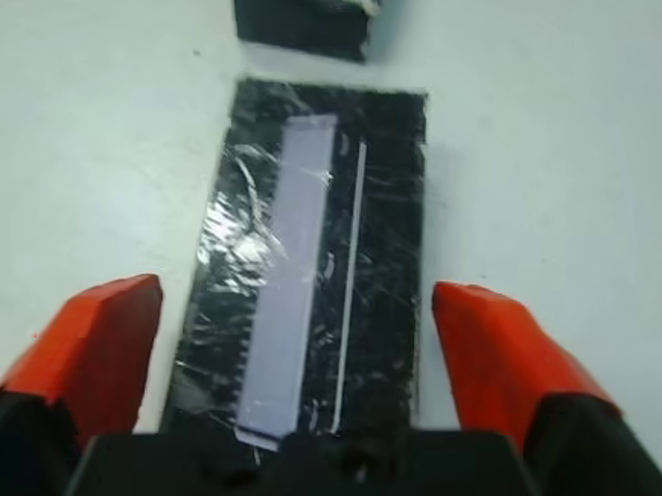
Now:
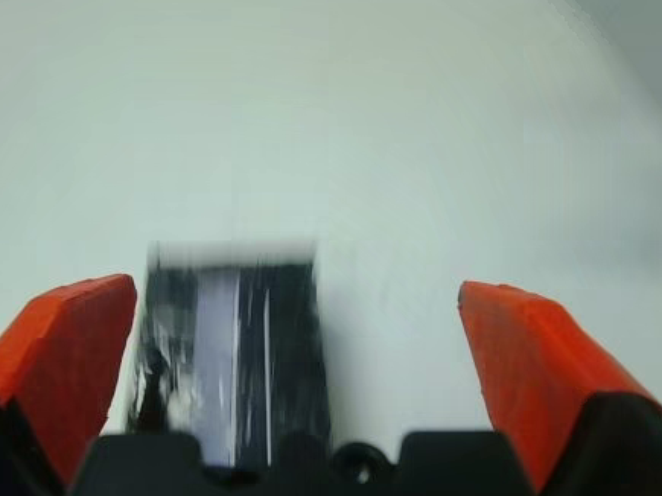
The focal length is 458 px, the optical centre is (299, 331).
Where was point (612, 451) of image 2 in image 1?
on the gripper
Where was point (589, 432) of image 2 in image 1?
on the gripper
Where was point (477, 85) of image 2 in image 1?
out of view
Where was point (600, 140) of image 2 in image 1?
out of view
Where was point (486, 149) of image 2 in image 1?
out of view
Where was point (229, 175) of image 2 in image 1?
out of view
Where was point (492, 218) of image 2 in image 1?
out of view
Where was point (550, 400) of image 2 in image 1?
on the gripper
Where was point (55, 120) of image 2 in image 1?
out of view
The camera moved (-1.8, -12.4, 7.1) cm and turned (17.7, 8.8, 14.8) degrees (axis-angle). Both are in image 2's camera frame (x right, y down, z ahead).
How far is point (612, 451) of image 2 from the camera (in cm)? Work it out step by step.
Same point in image 1: it moves with the camera, so can't triangulate
Depth by eye: about 7.3 cm
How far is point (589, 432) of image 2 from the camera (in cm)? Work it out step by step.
Same point in image 1: it moves with the camera, so can't triangulate
Depth by eye: about 7.6 cm
